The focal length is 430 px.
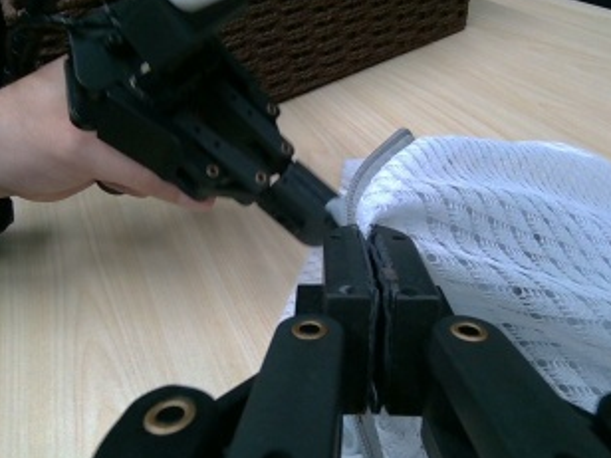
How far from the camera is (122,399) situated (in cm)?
21.3

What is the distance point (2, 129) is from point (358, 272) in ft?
0.656

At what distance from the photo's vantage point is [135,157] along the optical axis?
185mm

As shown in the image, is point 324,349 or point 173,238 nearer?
point 324,349

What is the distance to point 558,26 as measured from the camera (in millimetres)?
408

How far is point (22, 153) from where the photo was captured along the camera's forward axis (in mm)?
206

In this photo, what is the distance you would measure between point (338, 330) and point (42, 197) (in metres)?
0.216

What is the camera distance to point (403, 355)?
0.076 meters

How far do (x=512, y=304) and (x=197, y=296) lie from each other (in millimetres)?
168

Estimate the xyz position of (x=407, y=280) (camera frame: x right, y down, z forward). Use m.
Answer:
(0.019, 0.010, 0.081)

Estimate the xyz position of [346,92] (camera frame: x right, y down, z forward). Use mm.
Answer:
(37, -121, 381)

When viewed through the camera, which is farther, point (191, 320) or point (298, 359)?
point (191, 320)

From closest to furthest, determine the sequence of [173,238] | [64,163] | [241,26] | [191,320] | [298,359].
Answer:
[298,359], [64,163], [191,320], [173,238], [241,26]

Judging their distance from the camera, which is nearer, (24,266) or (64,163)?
(64,163)

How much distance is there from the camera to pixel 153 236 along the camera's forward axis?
29.2 centimetres

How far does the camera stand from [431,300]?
74mm

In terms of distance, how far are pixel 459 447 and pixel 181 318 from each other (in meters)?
0.201

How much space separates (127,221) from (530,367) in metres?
0.294

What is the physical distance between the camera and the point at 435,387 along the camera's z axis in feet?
0.228

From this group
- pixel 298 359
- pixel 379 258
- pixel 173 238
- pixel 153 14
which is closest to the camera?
pixel 298 359

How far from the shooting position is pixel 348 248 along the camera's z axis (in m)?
0.097

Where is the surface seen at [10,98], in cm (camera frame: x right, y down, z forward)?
(-13.7, -6.1, 20.4)

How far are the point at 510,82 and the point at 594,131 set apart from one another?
8.6 cm
